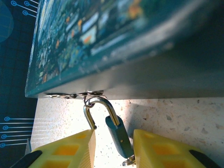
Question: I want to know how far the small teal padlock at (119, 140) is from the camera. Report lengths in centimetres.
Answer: 9.3

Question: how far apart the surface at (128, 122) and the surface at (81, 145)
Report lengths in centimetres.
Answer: 5.8

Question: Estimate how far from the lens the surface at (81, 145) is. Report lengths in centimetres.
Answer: 6.9

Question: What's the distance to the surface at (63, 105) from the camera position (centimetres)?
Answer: 26.7

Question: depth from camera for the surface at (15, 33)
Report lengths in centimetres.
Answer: 53.0

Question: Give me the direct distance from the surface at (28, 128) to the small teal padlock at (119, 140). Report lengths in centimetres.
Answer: 64.6

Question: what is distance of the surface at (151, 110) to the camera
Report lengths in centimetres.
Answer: 10.2

